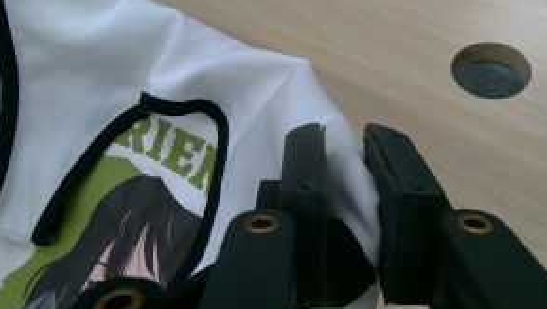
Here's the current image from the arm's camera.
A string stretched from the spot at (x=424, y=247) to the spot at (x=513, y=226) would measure 0.170 meters.
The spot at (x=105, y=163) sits 0.253 meters from the camera.
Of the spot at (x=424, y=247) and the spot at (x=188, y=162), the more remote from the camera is the spot at (x=188, y=162).
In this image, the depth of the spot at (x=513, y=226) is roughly 0.211 meters.
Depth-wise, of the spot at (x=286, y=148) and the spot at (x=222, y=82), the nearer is the spot at (x=286, y=148).
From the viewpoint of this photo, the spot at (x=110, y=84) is 0.236 meters away.
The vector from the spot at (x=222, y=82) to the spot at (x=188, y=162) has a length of 0.053 meters.
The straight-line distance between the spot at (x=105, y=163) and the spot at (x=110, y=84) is 0.048 meters.
